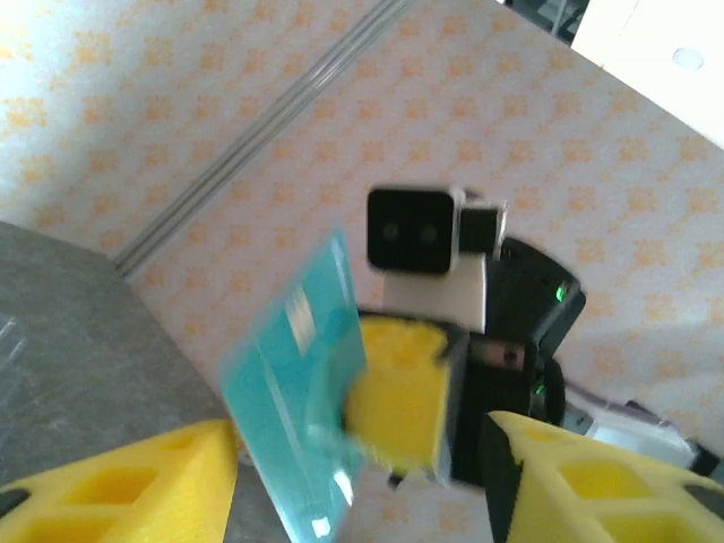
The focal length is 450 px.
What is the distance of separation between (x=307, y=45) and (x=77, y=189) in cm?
49.2

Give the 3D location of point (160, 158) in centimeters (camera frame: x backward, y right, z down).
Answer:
(-80.4, -35.7, -20.6)

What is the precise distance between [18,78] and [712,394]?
3.557 ft

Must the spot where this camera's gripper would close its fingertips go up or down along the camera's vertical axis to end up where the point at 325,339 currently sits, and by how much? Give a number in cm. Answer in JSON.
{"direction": "up", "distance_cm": 1.8}

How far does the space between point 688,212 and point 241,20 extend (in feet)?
2.667

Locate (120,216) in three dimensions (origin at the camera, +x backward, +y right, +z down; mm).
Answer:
(-835, -446, -106)

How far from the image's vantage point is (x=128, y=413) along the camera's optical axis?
546mm

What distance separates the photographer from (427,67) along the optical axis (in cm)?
90.0

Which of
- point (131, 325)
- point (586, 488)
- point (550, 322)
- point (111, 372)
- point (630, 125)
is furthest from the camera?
point (630, 125)

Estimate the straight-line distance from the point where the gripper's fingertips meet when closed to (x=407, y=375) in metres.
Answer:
0.046

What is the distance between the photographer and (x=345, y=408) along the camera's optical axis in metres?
0.129

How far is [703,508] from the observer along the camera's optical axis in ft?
0.184

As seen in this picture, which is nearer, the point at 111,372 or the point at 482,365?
the point at 482,365

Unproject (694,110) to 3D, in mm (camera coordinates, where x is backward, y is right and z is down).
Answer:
(-2325, 1780, -856)

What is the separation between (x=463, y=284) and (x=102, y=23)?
0.624 m

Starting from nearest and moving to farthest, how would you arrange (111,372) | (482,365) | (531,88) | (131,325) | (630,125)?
(482,365) < (111,372) < (131,325) < (630,125) < (531,88)

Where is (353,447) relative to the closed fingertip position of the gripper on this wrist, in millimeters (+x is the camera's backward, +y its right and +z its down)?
(-36, -2, 16)

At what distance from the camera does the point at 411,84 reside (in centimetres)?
89.9

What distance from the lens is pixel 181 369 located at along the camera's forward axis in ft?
2.475

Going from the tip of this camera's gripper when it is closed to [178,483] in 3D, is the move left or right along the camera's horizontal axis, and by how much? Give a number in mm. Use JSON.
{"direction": "left", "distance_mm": 29}

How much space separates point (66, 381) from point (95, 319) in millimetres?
176

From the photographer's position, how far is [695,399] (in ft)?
2.284

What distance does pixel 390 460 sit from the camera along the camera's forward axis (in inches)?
5.18

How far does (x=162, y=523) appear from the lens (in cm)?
6.3

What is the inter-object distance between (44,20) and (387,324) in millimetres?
614

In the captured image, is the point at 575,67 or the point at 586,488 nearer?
the point at 586,488

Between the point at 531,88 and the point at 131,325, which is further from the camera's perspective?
the point at 531,88
